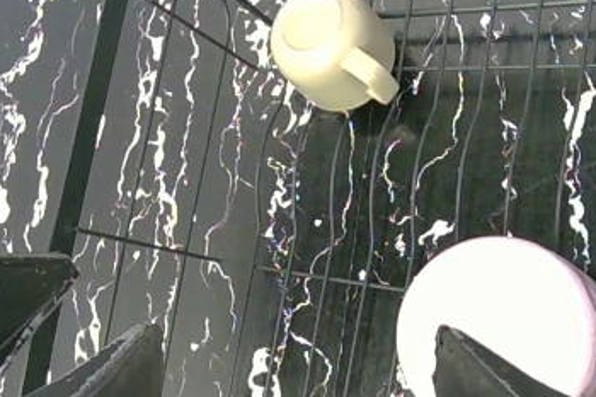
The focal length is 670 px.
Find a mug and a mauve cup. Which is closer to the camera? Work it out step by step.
Mug: pixel (329, 45), depth ≈ 36.7 cm
Mauve cup: pixel (516, 326), depth ≈ 26.3 cm
Compare the depths: 26.3 < 36.7
Closer to the camera: mauve cup
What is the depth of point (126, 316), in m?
0.507
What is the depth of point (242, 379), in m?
0.450
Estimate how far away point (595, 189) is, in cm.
36.2
